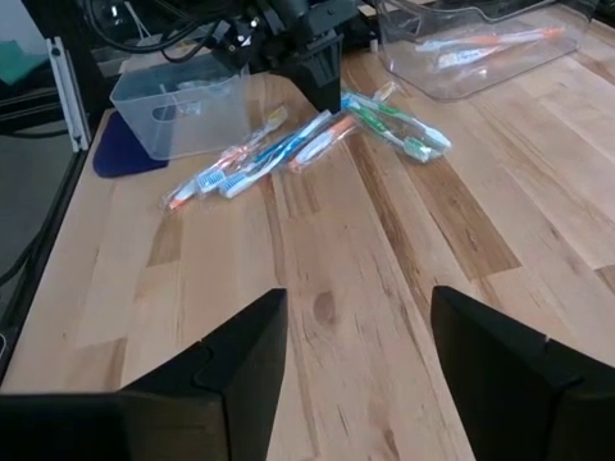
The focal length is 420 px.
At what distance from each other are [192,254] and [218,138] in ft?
0.53

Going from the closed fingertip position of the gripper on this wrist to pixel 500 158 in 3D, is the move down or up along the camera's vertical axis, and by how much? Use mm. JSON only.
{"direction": "up", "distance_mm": 89}

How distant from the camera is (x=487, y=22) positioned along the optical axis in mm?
592

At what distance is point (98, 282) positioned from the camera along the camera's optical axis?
0.38 meters

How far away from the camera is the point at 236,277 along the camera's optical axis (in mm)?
353

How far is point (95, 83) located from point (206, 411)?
66.2 cm

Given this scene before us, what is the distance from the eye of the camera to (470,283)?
0.995ft

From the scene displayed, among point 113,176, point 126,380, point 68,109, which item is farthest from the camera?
point 68,109

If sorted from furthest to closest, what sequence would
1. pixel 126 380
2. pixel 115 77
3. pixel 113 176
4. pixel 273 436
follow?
1. pixel 115 77
2. pixel 113 176
3. pixel 126 380
4. pixel 273 436

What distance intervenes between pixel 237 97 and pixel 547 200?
328 millimetres

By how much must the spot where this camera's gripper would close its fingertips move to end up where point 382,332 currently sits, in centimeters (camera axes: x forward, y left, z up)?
(18.2, -3.7, -5.3)

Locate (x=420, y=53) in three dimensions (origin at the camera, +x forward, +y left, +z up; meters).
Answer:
(0.555, -0.154, 0.241)

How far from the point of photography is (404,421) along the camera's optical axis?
245 millimetres

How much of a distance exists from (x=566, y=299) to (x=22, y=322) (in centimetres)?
42.8

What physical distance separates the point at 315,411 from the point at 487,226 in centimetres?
20.3

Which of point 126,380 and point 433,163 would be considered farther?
point 433,163

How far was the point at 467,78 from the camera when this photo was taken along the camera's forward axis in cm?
50.8

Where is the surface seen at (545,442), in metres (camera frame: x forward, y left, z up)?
(0.060, -0.035, -0.032)

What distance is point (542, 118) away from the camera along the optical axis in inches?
16.93

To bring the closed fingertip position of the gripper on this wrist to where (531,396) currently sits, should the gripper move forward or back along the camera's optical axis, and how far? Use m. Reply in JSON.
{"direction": "back", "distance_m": 0.046}

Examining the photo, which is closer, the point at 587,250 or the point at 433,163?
the point at 587,250

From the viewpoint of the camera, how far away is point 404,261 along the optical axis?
330mm

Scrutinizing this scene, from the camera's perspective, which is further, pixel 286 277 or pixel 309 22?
pixel 309 22

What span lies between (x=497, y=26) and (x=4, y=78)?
11.459 feet

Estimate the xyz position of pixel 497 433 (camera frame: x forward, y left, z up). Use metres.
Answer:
(0.073, -0.034, -0.037)

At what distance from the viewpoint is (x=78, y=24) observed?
21.88 inches

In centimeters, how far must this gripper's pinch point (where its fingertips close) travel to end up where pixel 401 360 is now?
18.3
